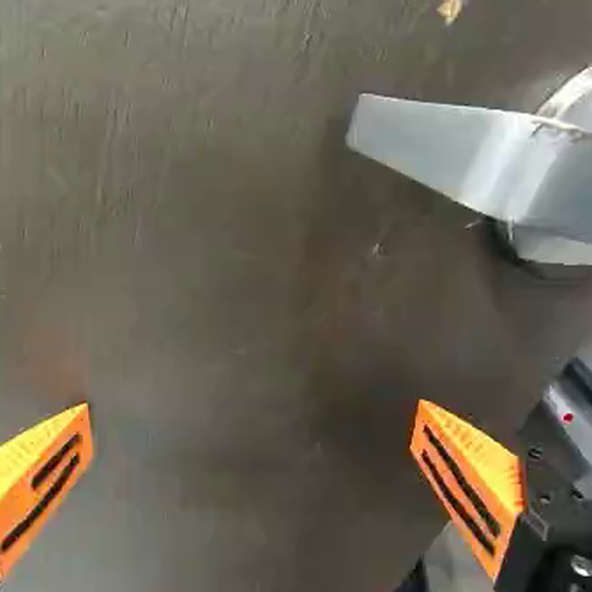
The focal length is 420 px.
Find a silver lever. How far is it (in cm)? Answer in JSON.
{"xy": [582, 177], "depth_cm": 9.2}
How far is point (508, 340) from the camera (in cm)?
20.8
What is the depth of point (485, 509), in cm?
12.8
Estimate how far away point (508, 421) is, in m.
0.24
